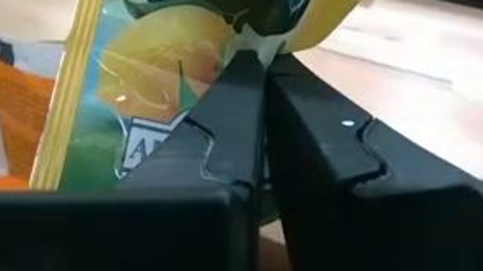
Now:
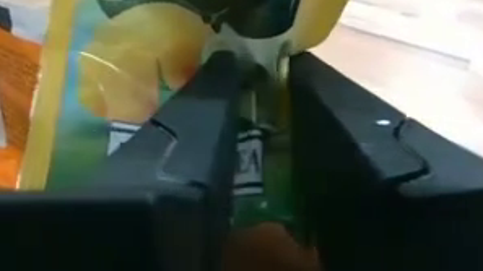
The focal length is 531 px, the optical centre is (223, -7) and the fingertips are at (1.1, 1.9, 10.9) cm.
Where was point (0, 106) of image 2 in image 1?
[2, 137]
